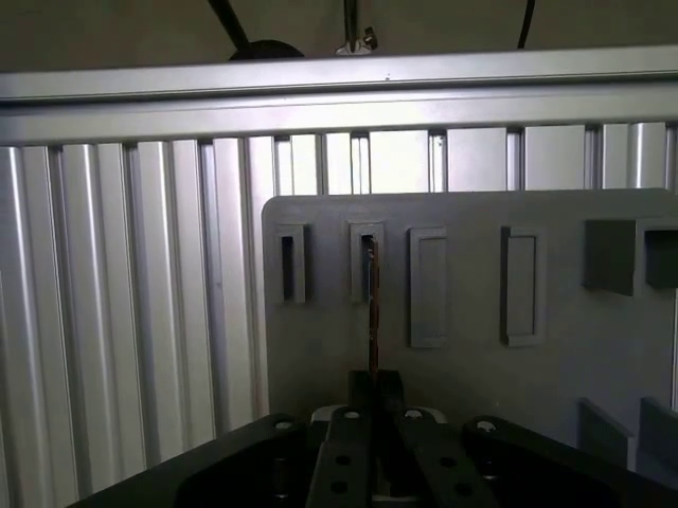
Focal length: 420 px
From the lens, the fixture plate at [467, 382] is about twenty-one centimetres away.
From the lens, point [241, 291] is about twenty-two centimetres away.
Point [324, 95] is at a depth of twenty-one centimetres.
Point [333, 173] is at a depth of twenty-one centimetres.
